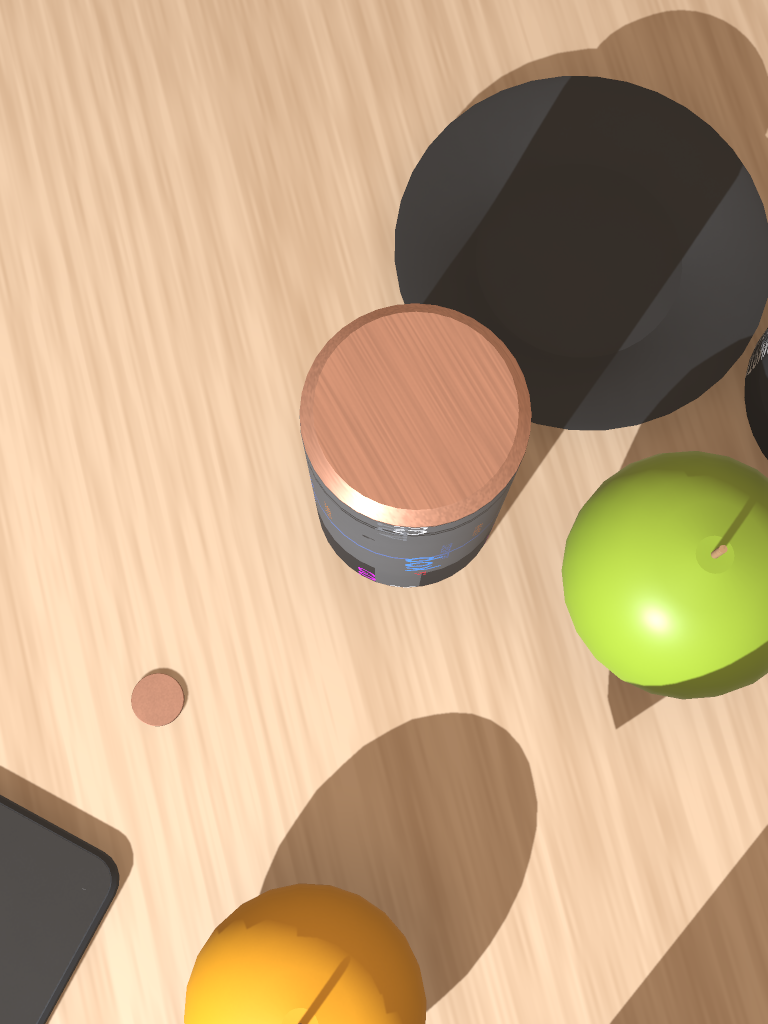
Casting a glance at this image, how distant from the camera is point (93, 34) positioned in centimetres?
53.5

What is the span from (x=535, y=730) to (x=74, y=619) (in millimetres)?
171

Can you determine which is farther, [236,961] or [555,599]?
[555,599]

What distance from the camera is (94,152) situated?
20.65 inches

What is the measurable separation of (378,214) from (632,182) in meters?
0.099

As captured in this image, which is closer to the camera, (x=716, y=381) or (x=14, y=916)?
(x=14, y=916)

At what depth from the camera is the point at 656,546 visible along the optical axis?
0.418 metres

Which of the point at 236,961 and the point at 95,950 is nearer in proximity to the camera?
the point at 236,961

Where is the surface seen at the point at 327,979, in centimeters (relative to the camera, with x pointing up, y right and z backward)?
(-13.8, -1.7, -39.7)

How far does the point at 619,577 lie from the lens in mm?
423

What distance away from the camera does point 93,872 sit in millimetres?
461

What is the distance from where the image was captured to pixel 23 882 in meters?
0.460

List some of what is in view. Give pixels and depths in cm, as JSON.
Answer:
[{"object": "coin", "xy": [157, 699], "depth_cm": 47.9}, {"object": "can", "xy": [412, 440], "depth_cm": 37.5}]

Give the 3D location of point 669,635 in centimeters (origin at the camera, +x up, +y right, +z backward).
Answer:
(-3.9, 8.9, -41.8)

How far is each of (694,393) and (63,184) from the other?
0.836ft

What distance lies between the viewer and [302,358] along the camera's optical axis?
1.666ft

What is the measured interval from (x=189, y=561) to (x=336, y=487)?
0.133 metres

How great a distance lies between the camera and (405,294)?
49.8 cm
